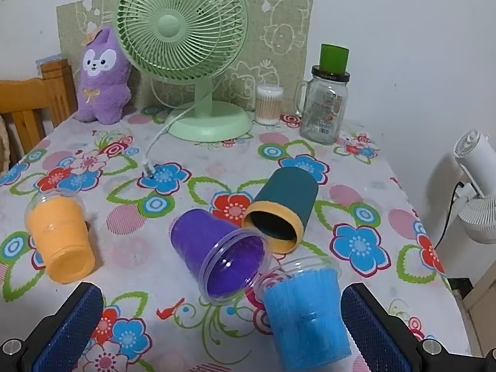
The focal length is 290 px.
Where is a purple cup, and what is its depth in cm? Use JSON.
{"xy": [215, 249], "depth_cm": 22.1}
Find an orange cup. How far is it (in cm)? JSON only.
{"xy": [56, 215], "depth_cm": 25.5}
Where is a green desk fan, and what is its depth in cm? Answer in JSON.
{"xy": [182, 13], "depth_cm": 33.3}
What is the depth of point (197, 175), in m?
0.422
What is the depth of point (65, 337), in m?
0.075
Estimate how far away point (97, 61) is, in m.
0.512
